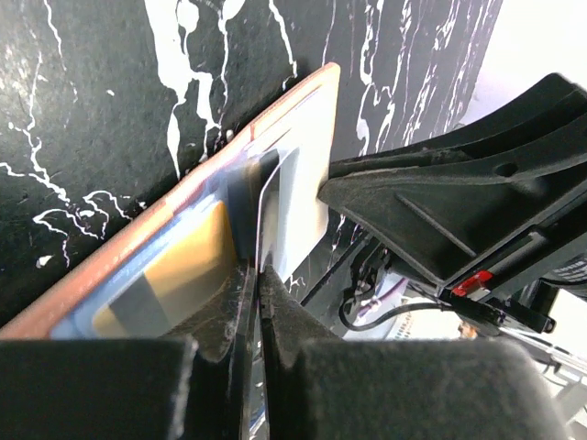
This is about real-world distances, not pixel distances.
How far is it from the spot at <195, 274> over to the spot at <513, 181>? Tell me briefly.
Somewhere around 5.5 in.
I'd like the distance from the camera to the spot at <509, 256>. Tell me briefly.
Around 7.6 in.
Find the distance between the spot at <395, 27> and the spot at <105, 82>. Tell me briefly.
It's about 7.7 in.
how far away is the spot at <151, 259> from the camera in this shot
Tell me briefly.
The depth is 4.6 in.
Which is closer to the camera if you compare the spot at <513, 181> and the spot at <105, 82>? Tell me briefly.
The spot at <105, 82>.
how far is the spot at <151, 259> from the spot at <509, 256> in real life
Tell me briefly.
6.4 in or so.
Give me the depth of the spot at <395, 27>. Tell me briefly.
Maybe 9.2 in.
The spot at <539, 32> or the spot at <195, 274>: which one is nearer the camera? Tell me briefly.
Pretty sure it's the spot at <195, 274>.
